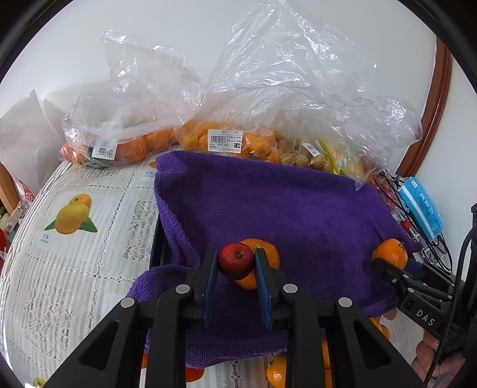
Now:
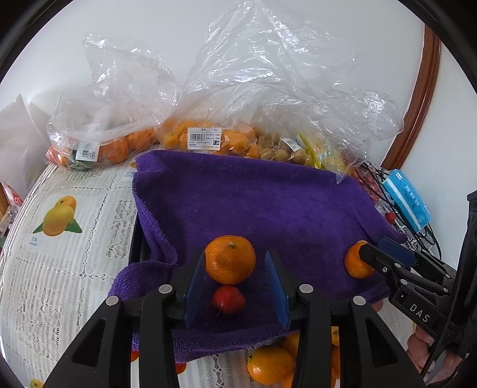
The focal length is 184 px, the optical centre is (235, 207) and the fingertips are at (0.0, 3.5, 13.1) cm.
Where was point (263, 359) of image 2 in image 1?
[284, 365]
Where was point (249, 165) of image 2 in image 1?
[271, 169]
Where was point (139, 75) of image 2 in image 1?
[159, 75]
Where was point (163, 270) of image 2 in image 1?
[185, 275]
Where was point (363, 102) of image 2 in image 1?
[385, 110]
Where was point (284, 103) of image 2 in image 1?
[306, 108]
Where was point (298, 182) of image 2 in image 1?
[318, 188]
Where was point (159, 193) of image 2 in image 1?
[180, 195]
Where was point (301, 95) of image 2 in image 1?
[328, 102]
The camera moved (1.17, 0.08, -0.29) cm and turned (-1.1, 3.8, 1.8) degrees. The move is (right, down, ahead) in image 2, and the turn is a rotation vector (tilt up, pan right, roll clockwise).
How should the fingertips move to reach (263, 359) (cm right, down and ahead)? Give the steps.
In image 1: (284, 365)
Lens distortion: too large to triangulate
Depth by eye ≈ 9.3 cm
Right of the camera ≈ 1.9 cm
Down from the camera ≈ 10.5 cm
Offset = (right, down, depth) − fingertips = (1.9, 10.5, 9.3) − (0.0, 3.5, 13.1) = (1.9, 7.0, -3.8) cm
Between the fingers? no
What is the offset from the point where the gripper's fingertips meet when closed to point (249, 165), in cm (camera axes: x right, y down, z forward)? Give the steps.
In image 1: (271, 169)
Lens distortion: small
Corrected for the turn = (271, 169) rotated by (1.1, -3.8, -1.8) degrees = (257, 165)
Parallax in x = 257 − 249 = 8 px, too small to triangulate
Depth by eye ≈ 24.3 cm
Right of the camera ≈ 1.9 cm
Down from the camera ≈ -5.7 cm
Offset = (right, down, depth) − fingertips = (1.9, -5.7, 24.3) − (0.0, 3.5, 13.1) = (1.9, -9.2, 11.2) cm
Between the fingers? no
